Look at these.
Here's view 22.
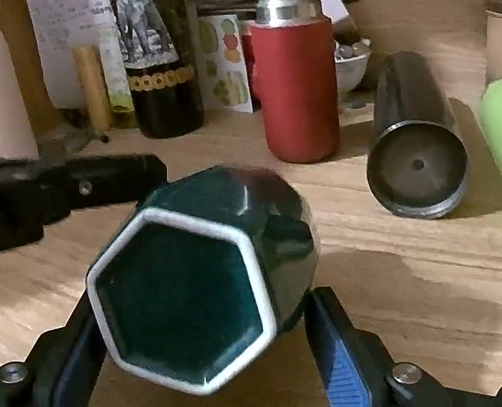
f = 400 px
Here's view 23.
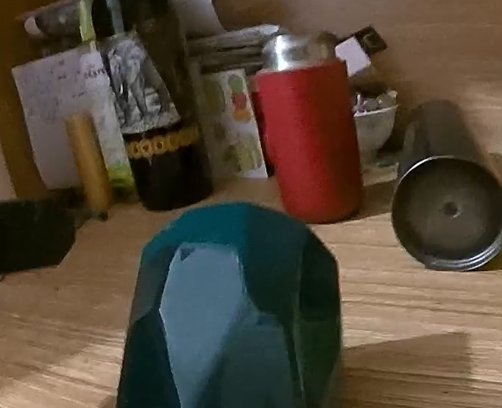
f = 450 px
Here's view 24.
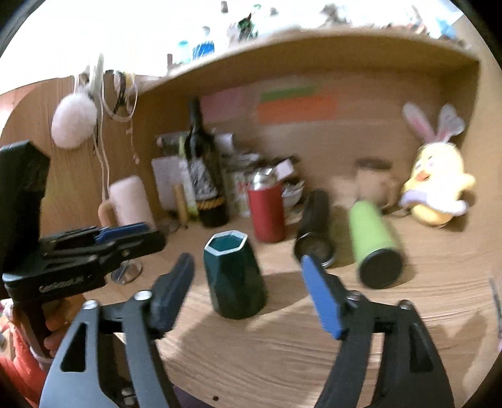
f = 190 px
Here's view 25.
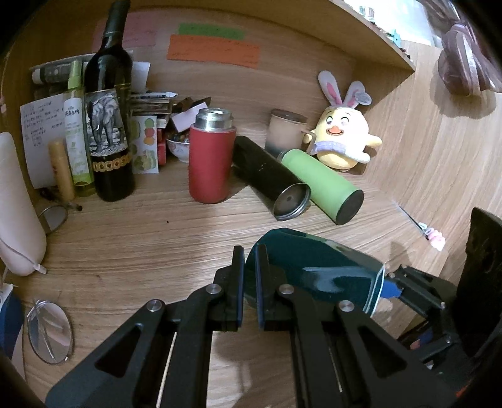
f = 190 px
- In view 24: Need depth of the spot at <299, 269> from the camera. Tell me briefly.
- 275 millimetres.
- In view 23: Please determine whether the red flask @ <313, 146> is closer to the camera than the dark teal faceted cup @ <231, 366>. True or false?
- False
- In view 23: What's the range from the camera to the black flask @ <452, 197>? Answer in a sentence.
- The depth is 220 millimetres.
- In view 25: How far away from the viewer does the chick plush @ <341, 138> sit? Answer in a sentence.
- The chick plush @ <341, 138> sits about 422 millimetres away.
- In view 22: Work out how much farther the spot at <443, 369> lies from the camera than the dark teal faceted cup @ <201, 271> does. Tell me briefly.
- About 52 millimetres further away.
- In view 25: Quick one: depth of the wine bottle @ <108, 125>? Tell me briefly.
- Depth: 177 millimetres.
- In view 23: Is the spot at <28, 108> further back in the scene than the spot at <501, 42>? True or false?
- True
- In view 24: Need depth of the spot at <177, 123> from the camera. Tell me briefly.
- Depth: 551 millimetres.
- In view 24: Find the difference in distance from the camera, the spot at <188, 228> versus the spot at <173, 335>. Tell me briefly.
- 273 millimetres.
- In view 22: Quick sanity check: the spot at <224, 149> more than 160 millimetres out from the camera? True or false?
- True
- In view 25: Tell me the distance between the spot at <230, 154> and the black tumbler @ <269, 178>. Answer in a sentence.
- It's about 63 millimetres.
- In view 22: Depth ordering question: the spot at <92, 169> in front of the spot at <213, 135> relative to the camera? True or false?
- True
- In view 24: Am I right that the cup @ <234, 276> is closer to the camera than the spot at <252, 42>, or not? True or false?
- True
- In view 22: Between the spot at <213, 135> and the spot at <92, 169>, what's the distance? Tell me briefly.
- About 255 millimetres, straight-line.
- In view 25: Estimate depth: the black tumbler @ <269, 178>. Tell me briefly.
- Somewhere near 262 millimetres.
